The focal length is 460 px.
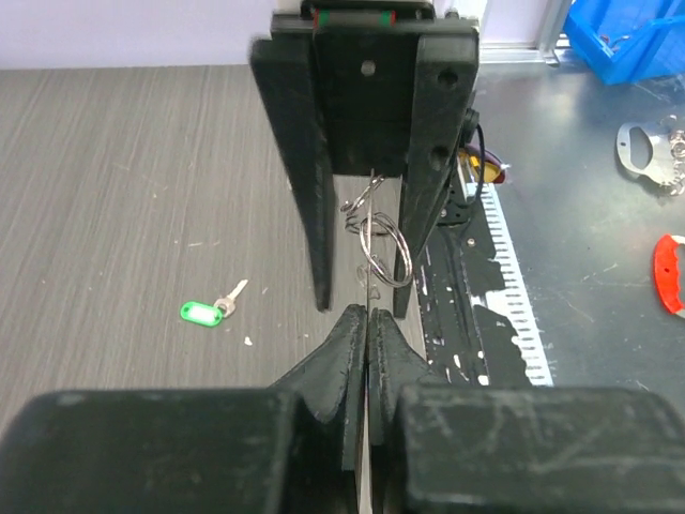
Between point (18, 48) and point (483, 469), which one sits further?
point (18, 48)

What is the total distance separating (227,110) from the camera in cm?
73.4

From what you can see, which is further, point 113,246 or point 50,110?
point 50,110

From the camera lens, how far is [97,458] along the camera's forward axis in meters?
0.032

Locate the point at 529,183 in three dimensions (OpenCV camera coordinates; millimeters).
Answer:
(261, -102, 630)

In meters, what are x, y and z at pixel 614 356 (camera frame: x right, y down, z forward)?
(0.297, 0.108, 0.482)

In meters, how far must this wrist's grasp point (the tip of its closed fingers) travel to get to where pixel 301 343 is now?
0.370

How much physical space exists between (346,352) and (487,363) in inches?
16.58

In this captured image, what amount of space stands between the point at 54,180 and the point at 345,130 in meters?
0.597

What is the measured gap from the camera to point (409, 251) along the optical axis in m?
0.205

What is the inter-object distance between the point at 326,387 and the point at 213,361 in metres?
0.448

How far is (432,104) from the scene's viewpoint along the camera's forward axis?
17.2 centimetres

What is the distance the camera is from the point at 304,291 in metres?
0.544

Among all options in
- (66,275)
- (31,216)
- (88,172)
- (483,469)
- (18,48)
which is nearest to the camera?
(483,469)

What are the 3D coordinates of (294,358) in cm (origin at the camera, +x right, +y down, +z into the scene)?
(-5.0, 10.8, 49.8)

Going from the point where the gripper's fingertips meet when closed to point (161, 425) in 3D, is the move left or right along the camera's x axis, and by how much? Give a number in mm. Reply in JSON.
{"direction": "left", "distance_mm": 20}

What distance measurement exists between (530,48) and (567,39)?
0.071 metres

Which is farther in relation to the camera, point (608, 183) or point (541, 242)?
point (608, 183)

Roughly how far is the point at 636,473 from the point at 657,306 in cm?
59.8

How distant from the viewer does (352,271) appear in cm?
55.8

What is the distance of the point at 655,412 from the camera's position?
0.105 feet

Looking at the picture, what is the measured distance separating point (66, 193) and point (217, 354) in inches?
13.19

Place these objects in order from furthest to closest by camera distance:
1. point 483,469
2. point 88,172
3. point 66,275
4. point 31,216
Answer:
point 88,172, point 31,216, point 66,275, point 483,469

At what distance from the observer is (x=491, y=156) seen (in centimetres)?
66.1

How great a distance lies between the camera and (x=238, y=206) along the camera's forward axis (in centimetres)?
62.1

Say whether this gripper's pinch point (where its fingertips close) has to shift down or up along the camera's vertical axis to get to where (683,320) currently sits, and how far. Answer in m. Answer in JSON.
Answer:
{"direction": "down", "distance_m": 0.054}

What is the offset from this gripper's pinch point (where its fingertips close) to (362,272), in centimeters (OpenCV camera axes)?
(1.7, 0.0, 40.8)
